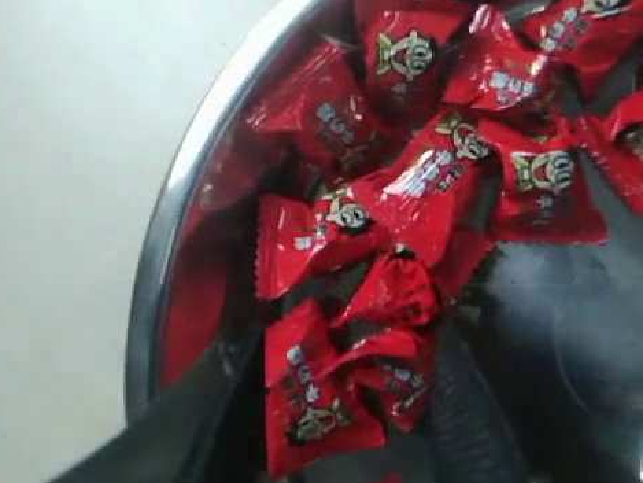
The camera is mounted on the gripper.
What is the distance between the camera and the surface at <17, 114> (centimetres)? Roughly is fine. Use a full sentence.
Looking through the camera, the surface at <17, 114> is about 23 centimetres away.

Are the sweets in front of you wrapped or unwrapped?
They are all still wrapped.

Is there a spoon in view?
No, there is no spoon in view.

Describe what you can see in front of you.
A shiny metal bowl or dish holds a number of small red packets printed with white lettering and a cartoon face. Dark, blurry gripper fingers reach in from the bottom of the view around a few of the packets. The bowl rests on a pale, plain surface.

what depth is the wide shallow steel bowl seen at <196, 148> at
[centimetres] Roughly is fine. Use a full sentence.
Measured from the camera, the wide shallow steel bowl seen at <196, 148> is 17 centimetres away.

